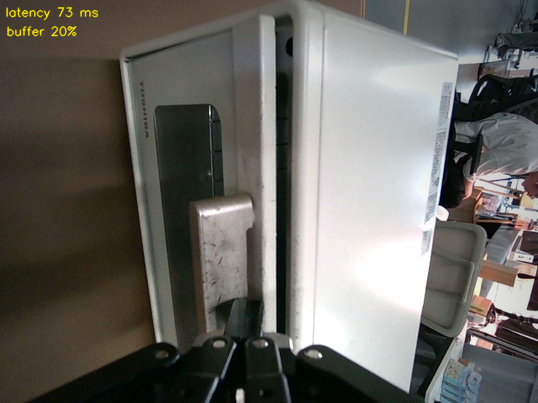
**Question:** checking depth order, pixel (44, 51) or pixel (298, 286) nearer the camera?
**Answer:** pixel (298, 286)

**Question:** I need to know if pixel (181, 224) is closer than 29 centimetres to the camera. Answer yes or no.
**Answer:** yes

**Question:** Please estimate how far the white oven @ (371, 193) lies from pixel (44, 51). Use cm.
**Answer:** 25 centimetres

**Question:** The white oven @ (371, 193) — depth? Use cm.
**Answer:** 19 centimetres

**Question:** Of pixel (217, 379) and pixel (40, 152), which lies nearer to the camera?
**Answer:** pixel (217, 379)

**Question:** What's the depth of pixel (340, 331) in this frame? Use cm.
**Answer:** 20 centimetres

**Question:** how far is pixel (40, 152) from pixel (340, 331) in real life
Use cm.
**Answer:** 25 centimetres

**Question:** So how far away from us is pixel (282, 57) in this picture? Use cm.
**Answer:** 14 centimetres

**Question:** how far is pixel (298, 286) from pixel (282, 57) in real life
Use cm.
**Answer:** 11 centimetres

